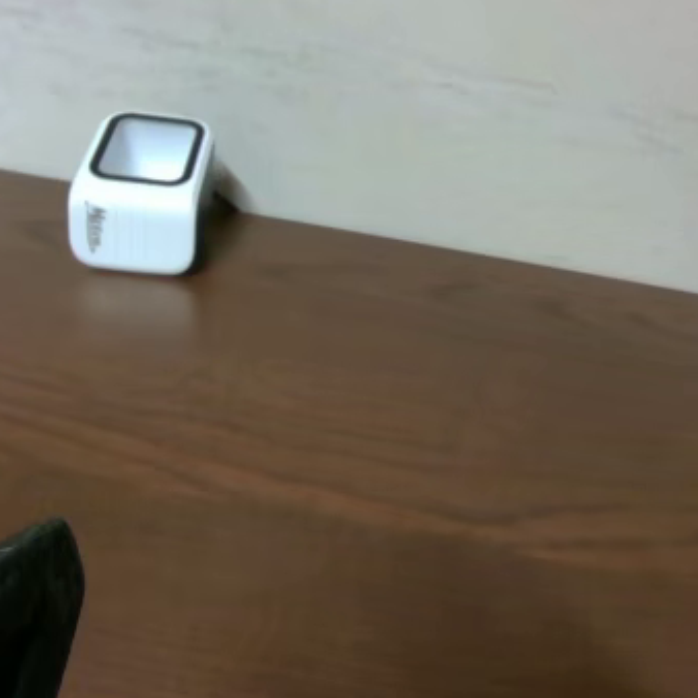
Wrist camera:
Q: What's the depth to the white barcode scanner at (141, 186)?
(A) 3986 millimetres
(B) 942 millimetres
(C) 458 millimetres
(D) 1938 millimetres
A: C
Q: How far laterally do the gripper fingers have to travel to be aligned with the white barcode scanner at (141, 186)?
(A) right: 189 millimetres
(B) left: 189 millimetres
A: B
